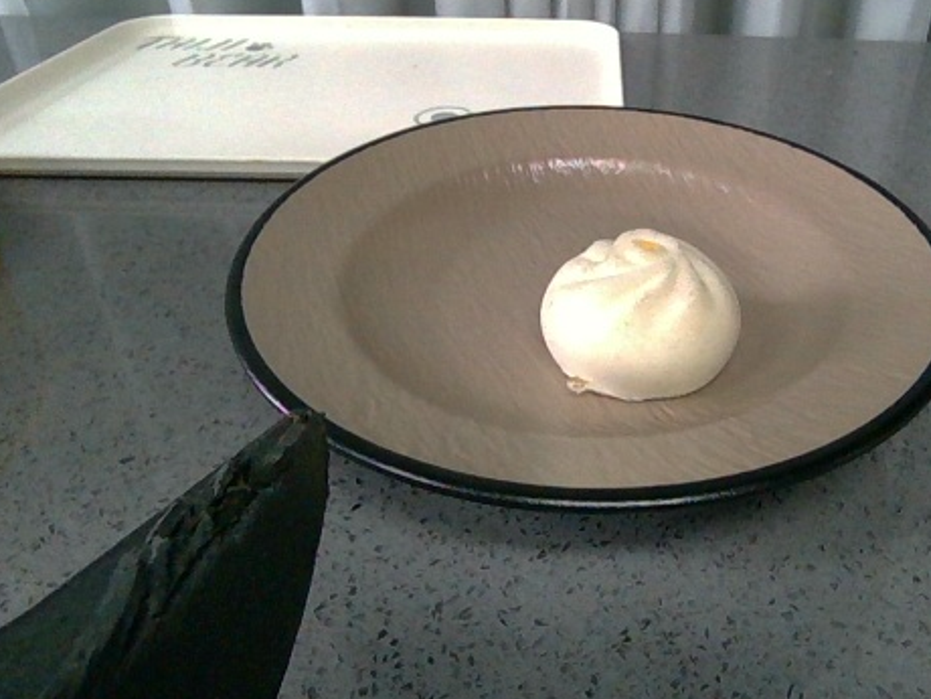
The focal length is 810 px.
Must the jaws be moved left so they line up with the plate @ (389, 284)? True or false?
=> True
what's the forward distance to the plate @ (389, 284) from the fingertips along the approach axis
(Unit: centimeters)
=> Around 16.1 cm
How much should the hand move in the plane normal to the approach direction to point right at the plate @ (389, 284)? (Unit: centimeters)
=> Left by 7.1 cm; down by 7.9 cm
